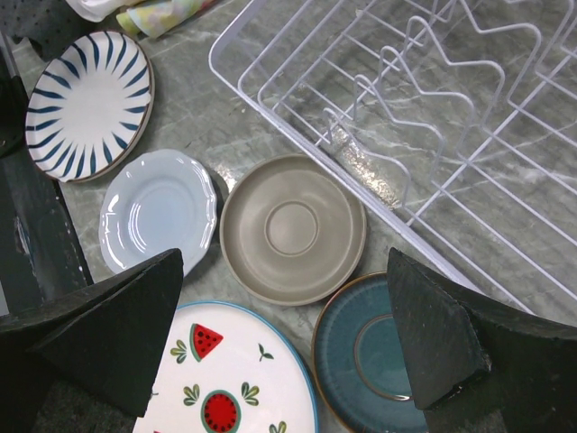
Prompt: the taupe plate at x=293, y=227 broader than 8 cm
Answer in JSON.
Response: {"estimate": true}

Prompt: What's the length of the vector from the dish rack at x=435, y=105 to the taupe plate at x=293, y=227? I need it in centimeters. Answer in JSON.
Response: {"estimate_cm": 17.5}

